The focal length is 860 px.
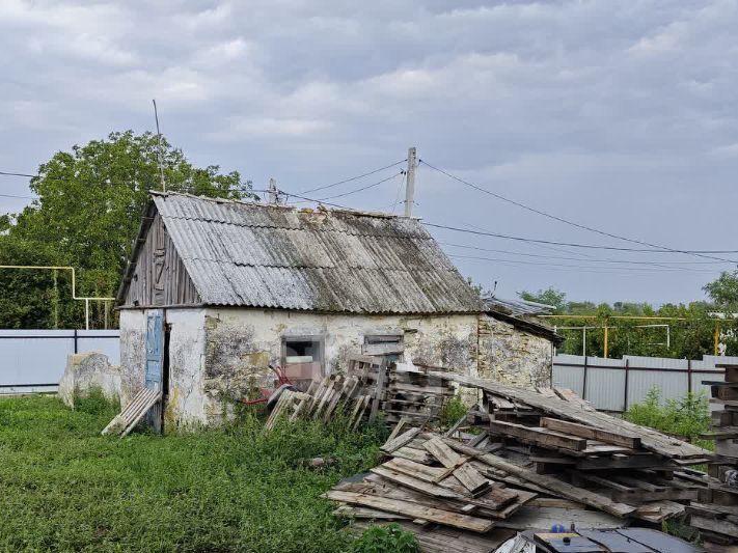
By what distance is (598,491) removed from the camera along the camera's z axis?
9.13 metres

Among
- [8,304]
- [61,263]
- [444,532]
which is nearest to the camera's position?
[444,532]

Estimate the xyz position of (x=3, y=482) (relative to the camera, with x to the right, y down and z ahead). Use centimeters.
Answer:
(-413, 234, 971)

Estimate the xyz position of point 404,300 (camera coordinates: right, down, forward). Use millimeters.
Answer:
(662, 450, 16239)

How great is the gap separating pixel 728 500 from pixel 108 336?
17280 mm

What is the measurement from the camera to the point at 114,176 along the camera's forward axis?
3471cm

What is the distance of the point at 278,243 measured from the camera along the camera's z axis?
53.8 feet

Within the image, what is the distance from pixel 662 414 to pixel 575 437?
332 inches

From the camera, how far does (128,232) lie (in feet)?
111

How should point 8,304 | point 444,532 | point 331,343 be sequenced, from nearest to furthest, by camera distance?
point 444,532
point 331,343
point 8,304

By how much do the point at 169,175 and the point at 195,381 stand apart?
22.2 meters

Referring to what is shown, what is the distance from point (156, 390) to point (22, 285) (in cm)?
1398

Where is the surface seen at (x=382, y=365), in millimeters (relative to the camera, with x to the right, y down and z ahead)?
(212, 1418, 13674)

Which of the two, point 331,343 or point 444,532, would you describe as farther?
point 331,343

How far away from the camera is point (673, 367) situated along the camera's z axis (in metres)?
18.2

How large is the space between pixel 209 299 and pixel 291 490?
4.46 meters

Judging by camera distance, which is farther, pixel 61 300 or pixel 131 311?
pixel 61 300

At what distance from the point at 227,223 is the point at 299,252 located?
1450mm

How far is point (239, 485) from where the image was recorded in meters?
10.1

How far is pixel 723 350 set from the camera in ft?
77.6

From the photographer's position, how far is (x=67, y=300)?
91.9 feet

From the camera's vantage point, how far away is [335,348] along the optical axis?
50.2 ft

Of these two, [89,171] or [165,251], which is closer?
[165,251]
